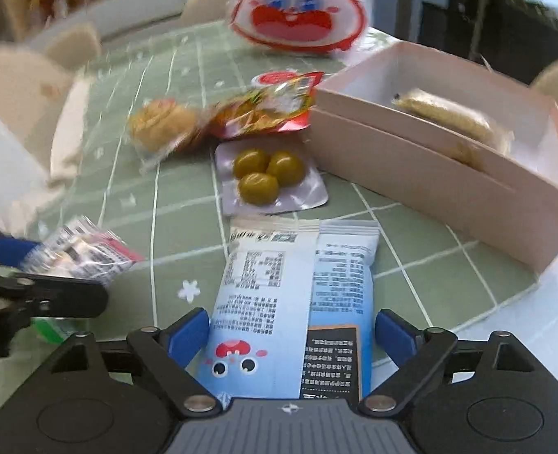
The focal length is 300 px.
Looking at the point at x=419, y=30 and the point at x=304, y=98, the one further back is the point at x=419, y=30.
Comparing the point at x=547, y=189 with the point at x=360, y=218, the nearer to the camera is the point at x=547, y=189.
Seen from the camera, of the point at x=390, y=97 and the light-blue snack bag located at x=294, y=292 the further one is the point at x=390, y=97.
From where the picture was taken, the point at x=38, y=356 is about 14.6 centimeters away.
